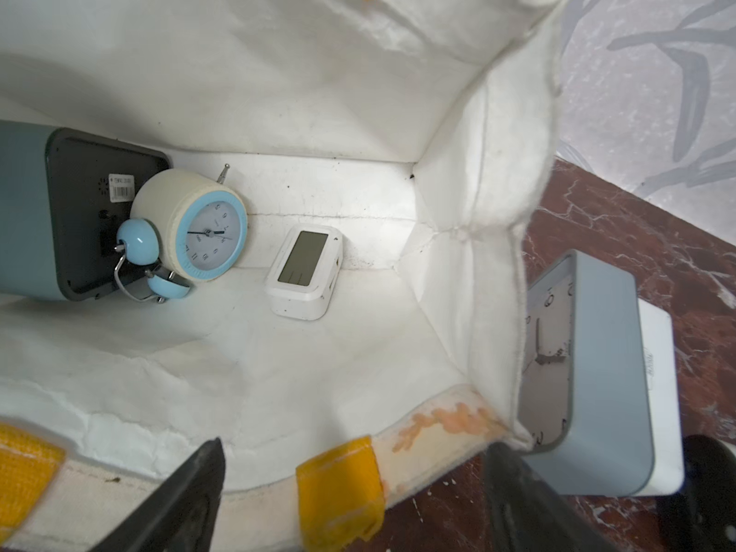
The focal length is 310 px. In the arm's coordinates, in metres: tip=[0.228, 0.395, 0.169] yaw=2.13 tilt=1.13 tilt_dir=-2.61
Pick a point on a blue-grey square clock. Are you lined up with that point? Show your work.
Blue-grey square clock: pixel (14, 205)
Going straight down, the gripper lands at: (346, 479)
Error right in the picture ~ -0.182 m
Error up in the picture ~ 0.112 m
Picture right, in the arm's axes = (cos(yaw), sin(yaw)) = (cos(2.13), sin(2.13)) = (-0.531, 0.848)
Picture up, in the arm's axes = (-sin(yaw), cos(yaw)) = (-0.848, -0.531)
Move = error right * picture right + error up * picture up = -0.182 * (-0.531, 0.848) + 0.112 * (-0.848, -0.531) = (0.002, -0.214) m
New position = tip + move = (0.228, 0.395) + (0.002, -0.214) = (0.230, 0.181) m
Length of the move = sqrt(0.002**2 + (-0.214)**2) = 0.214 m
Lined up (within 0.02 m)? 0.214 >= 0.02, so no
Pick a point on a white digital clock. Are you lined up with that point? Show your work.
White digital clock: pixel (304, 270)
Going straight down, the gripper lands at: (346, 479)
Error right in the picture ~ -0.037 m
Error up in the picture ~ 0.153 m
Picture right, in the arm's axes = (cos(yaw), sin(yaw)) = (cos(2.13), sin(2.13)) = (-0.531, 0.848)
Picture up, in the arm's axes = (-sin(yaw), cos(yaw)) = (-0.848, -0.531)
Move = error right * picture right + error up * picture up = -0.037 * (-0.531, 0.848) + 0.153 * (-0.848, -0.531) = (-0.110, -0.113) m
New position = tip + move = (0.228, 0.395) + (-0.110, -0.113) = (0.118, 0.282) m
Length of the move = sqrt((-0.110)**2 + (-0.113)**2) = 0.158 m
Lined up (within 0.02 m)? 0.158 >= 0.02, so no
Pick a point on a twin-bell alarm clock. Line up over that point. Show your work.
Twin-bell alarm clock: pixel (201, 228)
Going straight down, the gripper lands at: (346, 479)
Error right in the picture ~ -0.119 m
Error up in the picture ~ 0.166 m
Picture right, in the arm's axes = (cos(yaw), sin(yaw)) = (cos(2.13), sin(2.13)) = (-0.531, 0.848)
Picture up, in the arm's axes = (-sin(yaw), cos(yaw)) = (-0.848, -0.531)
Move = error right * picture right + error up * picture up = -0.119 * (-0.531, 0.848) + 0.166 * (-0.848, -0.531) = (-0.078, -0.189) m
New position = tip + move = (0.228, 0.395) + (-0.078, -0.189) = (0.150, 0.206) m
Length of the move = sqrt((-0.078)**2 + (-0.189)**2) = 0.204 m
Lined up already (within 0.02 m)? 0.204 >= 0.02, so no
